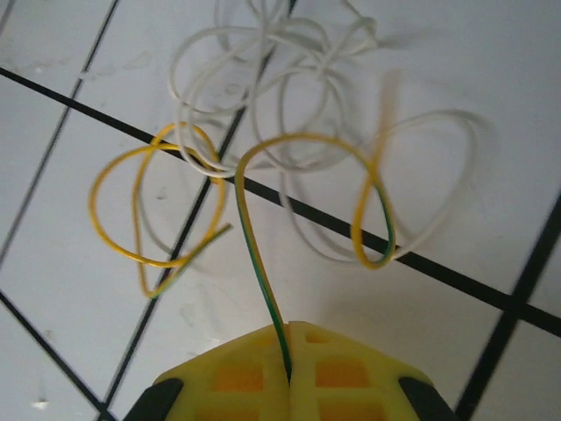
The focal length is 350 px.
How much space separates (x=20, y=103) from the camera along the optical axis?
0.625ft

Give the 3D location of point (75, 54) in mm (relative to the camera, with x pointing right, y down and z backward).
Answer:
(-105, -82, -177)

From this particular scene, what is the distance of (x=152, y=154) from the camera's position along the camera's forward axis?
0.141 metres

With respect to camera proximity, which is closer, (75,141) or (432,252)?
(432,252)

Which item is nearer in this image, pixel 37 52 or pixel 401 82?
pixel 401 82

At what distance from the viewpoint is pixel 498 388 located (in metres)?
0.081

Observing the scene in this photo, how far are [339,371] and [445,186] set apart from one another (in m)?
0.056

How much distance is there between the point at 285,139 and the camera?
0.115 meters

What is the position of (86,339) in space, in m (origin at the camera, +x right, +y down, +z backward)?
(-0.079, 0.051, -0.139)

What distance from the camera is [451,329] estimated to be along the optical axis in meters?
0.087

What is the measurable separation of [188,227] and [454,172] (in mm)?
89

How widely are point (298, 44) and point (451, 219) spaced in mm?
78

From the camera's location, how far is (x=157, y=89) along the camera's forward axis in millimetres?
147

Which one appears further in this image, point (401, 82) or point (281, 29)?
point (281, 29)

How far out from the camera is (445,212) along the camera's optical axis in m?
0.092

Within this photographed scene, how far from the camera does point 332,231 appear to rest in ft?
0.342

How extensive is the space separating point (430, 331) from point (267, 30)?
11.4 centimetres

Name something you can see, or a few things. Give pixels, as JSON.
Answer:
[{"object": "yellow-green wire", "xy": [303, 137]}]
